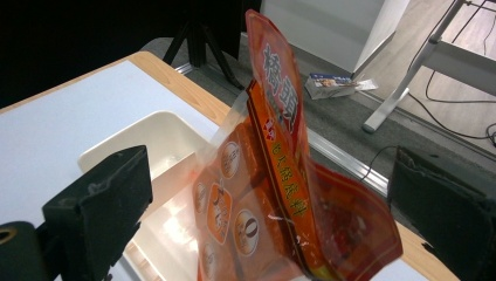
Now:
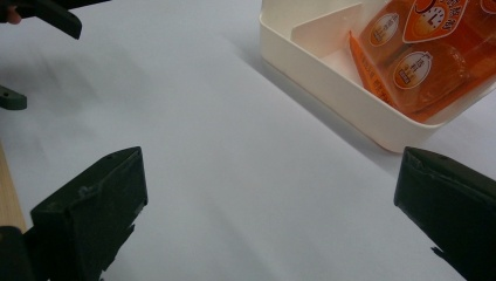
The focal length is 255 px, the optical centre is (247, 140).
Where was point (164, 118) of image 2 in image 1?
out of view
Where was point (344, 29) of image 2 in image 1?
[184, 174]
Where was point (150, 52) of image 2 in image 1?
out of view
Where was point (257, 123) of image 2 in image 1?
out of view
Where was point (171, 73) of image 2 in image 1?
out of view
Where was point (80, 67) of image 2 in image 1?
out of view
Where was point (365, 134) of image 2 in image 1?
out of view
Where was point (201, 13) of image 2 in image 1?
[57, 144]
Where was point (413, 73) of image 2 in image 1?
[210, 263]
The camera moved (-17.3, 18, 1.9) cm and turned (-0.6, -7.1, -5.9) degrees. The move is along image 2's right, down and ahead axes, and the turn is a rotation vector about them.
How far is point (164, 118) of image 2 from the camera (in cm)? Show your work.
In image 1: out of view, so can't triangulate
Depth ≈ 27.0 cm
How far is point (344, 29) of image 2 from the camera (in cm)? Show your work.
In image 1: (184, 174)
Lens distortion: small
Corrected for the turn = (184, 174) rotated by (0.6, 7.1, 5.9) degrees = (214, 166)
Shift in y = 166 − 29 = 137 px
Pixels from centre = 166 − 140 = 26 px
Depth = (focal length × move down − pixels from centre × move ahead) / shift = (255 × 18 − 26 × 1.9) / 137 = (4590 − 49.4) / 137 = 4540.6 / 137 = 33.1 cm
